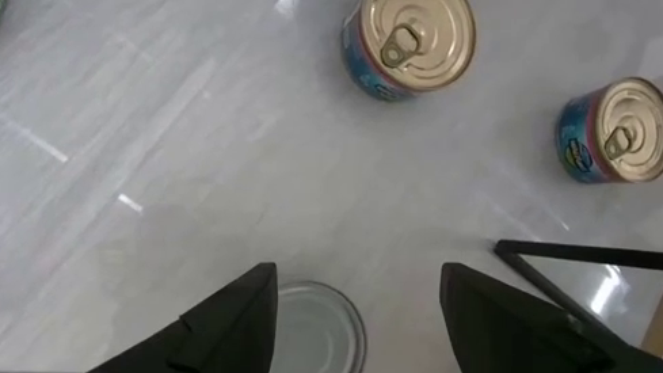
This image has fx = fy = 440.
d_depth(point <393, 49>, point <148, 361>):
22.8 cm
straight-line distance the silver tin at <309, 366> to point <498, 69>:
27.7 cm
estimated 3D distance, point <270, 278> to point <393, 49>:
22.7 cm
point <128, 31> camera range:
27.2 cm
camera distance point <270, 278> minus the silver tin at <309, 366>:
-16.4 cm
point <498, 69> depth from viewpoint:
37.0 cm
